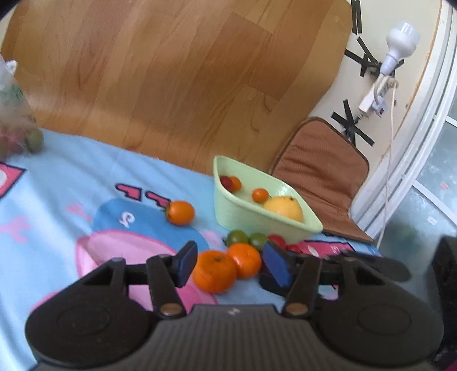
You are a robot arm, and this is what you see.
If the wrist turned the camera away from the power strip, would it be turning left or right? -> Left.
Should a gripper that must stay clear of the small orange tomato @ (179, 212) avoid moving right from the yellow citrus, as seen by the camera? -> No.
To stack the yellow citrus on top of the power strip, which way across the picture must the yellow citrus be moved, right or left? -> Right.
